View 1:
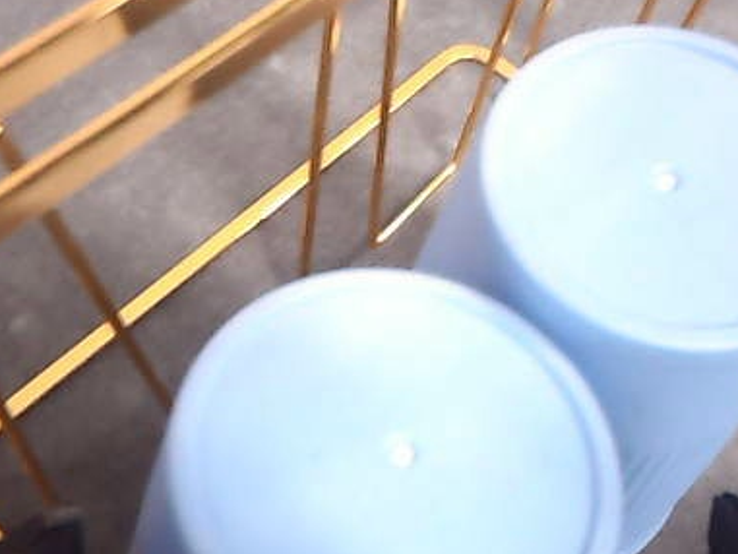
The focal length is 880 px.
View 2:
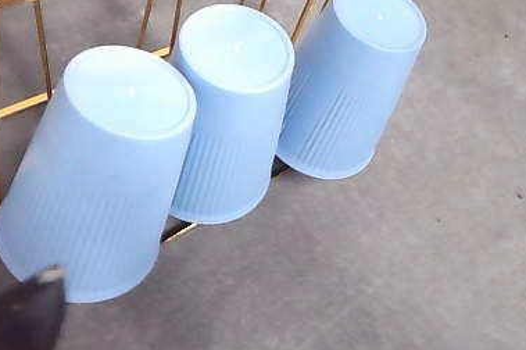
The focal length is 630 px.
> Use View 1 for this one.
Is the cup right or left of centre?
right
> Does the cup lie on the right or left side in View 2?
left
